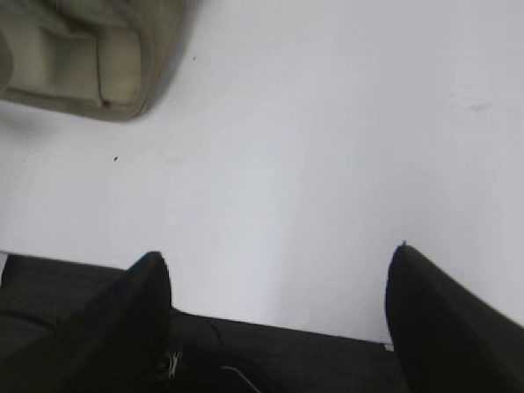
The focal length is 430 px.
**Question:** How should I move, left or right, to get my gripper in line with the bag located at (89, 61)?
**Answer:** Left.

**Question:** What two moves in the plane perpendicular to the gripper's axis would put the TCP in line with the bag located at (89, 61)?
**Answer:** Left: 11.0 centimetres, then up: 3.8 centimetres.

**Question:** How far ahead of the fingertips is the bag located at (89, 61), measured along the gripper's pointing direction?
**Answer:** Approx. 17.2 centimetres.

